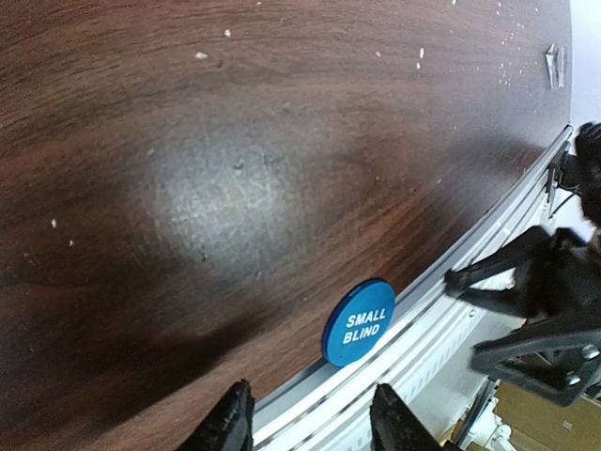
Input: Is the separation between the metal rail at 441,310 and the tool tip below 0.08m?
Output: no
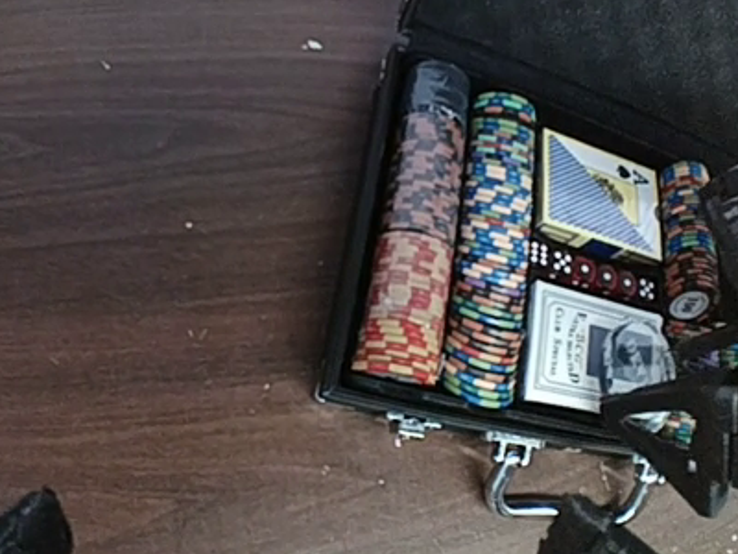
Input: Is the separation between the case at 353,305 and the tool tip below 0.3m?
Output: yes
